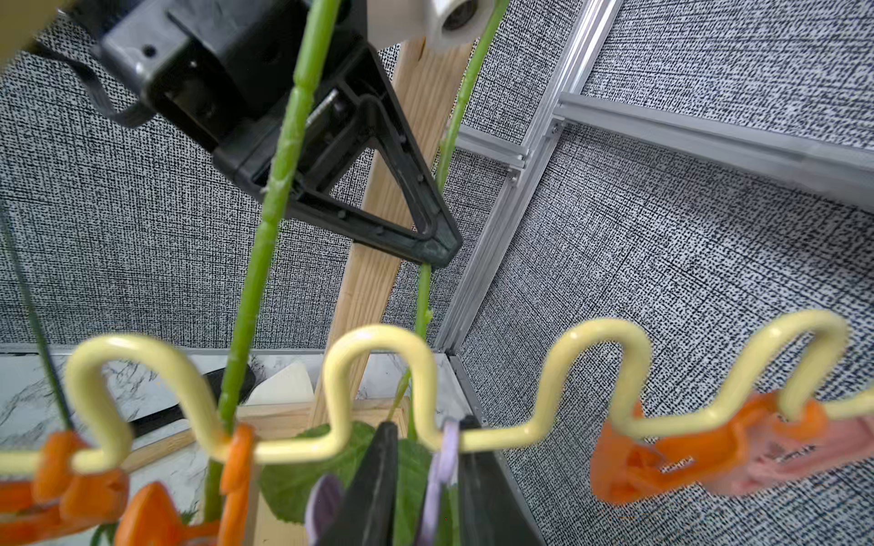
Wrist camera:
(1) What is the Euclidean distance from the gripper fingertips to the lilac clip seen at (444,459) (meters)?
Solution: About 0.021 m.
